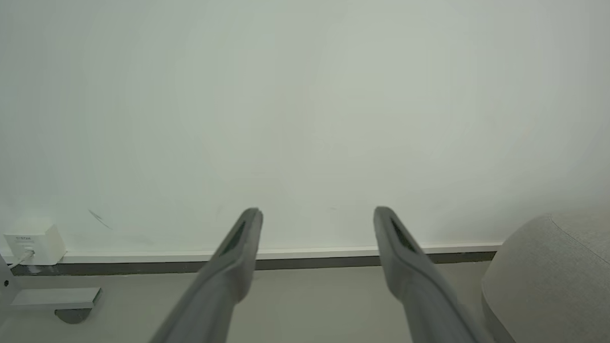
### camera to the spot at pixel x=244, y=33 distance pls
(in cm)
About 51.5 centimetres.

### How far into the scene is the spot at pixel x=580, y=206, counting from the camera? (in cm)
About 78.5 centimetres.

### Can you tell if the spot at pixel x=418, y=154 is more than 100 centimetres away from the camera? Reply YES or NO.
NO.

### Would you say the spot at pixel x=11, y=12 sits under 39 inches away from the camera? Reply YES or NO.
YES.

